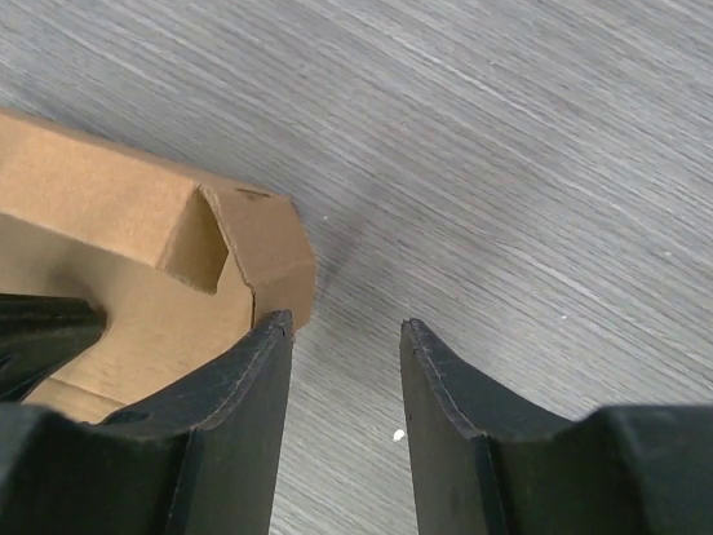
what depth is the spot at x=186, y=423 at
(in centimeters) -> 7.1 centimeters.
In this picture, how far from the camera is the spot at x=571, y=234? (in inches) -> 8.1 inches.
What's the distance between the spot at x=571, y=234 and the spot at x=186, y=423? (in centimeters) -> 17.9 centimeters.
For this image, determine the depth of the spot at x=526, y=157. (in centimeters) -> 20.8 centimeters.
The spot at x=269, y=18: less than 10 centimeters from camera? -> No.
